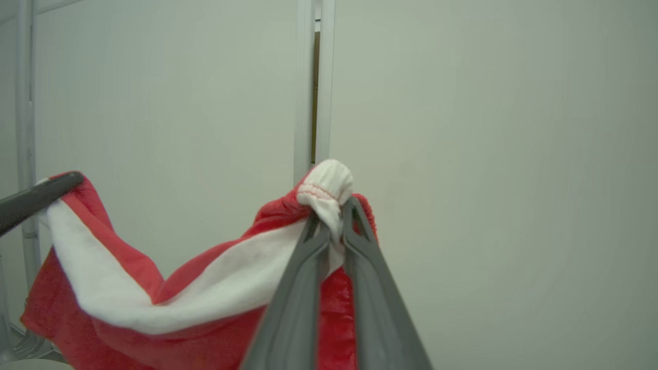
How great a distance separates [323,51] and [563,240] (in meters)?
0.593

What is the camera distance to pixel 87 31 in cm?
73.3

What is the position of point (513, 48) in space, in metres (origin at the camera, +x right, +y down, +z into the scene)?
(0.338, -0.251, 0.457)

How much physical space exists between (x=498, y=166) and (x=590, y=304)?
0.290 meters

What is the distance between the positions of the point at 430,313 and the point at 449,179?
0.269 m

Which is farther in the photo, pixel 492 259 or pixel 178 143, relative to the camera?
pixel 178 143

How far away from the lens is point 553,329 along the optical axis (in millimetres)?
446

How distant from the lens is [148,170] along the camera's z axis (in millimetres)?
699

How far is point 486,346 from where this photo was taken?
47.5cm

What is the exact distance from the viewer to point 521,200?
461 millimetres

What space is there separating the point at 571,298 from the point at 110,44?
1.265 m

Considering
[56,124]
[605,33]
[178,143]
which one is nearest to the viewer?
[605,33]

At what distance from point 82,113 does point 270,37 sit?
2.155ft

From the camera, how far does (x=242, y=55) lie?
609 mm

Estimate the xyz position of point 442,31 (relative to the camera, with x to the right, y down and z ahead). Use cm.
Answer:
(21.9, -29.9, 48.9)

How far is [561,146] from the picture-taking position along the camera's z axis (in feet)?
1.449

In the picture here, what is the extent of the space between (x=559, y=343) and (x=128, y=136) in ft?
3.642

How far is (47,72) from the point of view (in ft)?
2.577

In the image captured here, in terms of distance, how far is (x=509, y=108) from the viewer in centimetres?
46.2

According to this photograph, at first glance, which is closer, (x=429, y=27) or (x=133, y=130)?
(x=429, y=27)

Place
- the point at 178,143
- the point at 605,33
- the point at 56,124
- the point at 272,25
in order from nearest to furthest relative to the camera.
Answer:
1. the point at 605,33
2. the point at 272,25
3. the point at 178,143
4. the point at 56,124

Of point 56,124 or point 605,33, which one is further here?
point 56,124

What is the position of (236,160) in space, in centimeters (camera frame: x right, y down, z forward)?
(-22.9, -6.1, 62.5)
